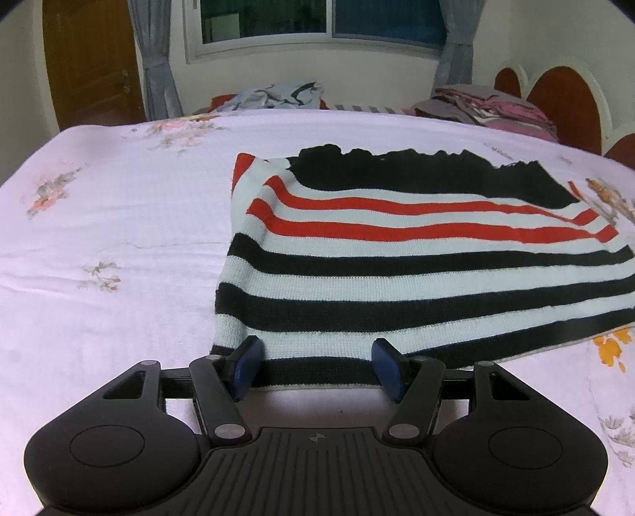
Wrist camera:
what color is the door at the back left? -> Brown
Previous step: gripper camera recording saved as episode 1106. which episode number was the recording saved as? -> Episode 1106
For this image, is pixel <394, 272> less than 29 centimeters away from the camera? Return a boolean. -> true
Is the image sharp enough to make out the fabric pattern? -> Yes, the fabric pattern is clear and the scene is evenly lit.
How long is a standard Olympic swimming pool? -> An Olympic swimming pool is 50 metres long.
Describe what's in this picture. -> A black gripper is over a pale floral-patterned sheet with a striped knit garment lying on it, and curtains, a window and a wooden door are in the background.
